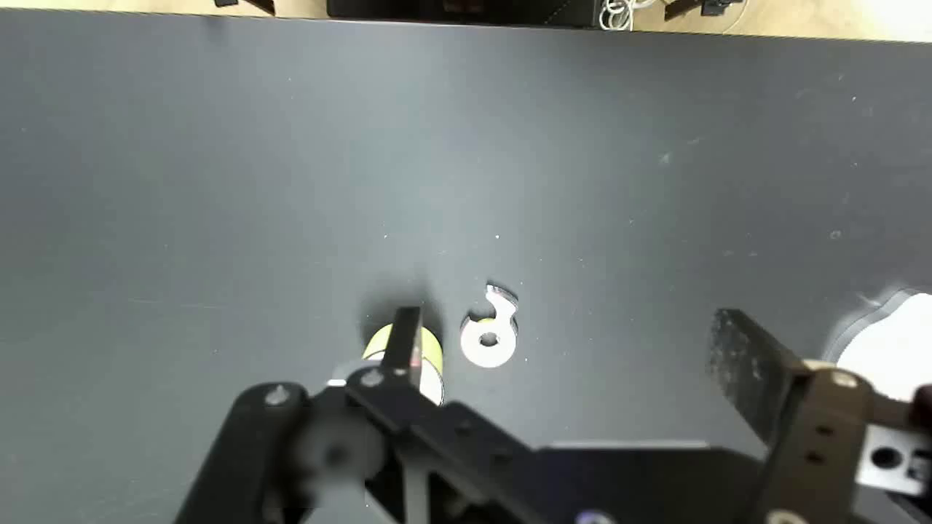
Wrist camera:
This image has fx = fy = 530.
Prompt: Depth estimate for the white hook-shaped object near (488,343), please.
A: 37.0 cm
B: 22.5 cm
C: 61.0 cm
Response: C

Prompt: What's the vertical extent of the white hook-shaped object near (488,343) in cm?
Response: 1.7 cm

